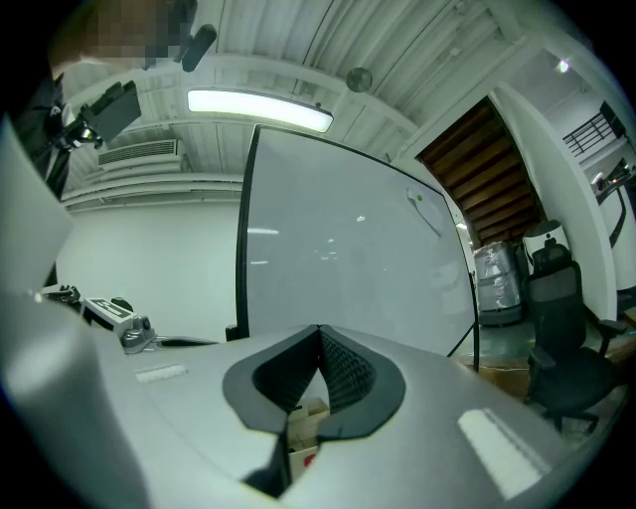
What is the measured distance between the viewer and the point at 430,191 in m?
0.78

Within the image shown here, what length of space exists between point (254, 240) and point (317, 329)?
269mm

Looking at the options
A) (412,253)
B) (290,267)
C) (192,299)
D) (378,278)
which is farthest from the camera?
(192,299)

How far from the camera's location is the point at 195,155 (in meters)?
1.39

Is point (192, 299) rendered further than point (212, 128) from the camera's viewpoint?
Yes

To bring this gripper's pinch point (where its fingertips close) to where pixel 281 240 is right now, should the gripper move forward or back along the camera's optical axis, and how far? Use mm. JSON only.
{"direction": "forward", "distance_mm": 236}

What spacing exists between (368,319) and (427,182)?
262.3cm

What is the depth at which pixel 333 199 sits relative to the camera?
44.5 cm

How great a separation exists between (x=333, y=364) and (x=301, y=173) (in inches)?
18.57

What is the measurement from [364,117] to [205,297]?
272.1 centimetres

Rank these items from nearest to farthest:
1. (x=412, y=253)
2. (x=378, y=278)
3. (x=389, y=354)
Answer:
(x=389, y=354)
(x=378, y=278)
(x=412, y=253)

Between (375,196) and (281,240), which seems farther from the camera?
(375,196)

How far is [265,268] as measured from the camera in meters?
0.31

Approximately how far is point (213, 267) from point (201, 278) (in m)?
0.20

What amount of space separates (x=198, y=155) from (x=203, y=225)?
0.92 m

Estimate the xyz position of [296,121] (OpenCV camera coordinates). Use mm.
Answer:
(-189, -1091, 1018)

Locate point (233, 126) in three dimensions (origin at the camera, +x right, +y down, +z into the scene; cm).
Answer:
(-92.5, -134.7, 120.0)

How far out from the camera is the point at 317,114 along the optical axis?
0.97 meters

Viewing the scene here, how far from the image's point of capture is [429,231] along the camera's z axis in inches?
24.40

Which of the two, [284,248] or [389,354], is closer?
[389,354]

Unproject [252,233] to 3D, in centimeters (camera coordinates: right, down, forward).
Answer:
(-14.7, -4.2, 31.6)

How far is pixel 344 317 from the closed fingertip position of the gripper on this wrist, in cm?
27.4

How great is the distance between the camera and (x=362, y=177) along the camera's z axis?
535 mm

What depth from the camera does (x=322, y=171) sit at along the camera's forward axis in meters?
0.47

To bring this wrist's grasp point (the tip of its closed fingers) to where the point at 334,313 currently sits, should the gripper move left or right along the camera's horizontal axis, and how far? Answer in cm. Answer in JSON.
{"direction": "right", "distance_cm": 4.3}

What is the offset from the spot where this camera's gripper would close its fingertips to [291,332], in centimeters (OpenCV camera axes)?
(-1.2, 0.2, -1.3)

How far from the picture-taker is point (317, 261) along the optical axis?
0.36m
